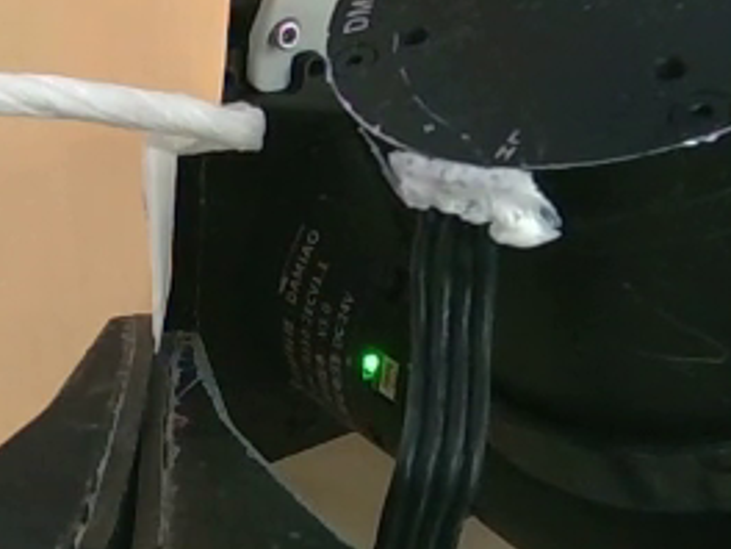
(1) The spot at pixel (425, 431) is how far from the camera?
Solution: About 115 mm
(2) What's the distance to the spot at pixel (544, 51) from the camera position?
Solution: About 110 mm
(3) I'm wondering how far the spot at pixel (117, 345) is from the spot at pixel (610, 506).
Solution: About 64 mm
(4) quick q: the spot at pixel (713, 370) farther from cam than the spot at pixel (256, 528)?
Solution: Yes
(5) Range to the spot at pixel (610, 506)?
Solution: About 143 mm
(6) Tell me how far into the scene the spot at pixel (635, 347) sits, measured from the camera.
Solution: About 118 mm
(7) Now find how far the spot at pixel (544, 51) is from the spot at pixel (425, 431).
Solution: About 40 mm
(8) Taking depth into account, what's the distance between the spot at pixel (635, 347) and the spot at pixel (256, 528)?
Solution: About 52 mm
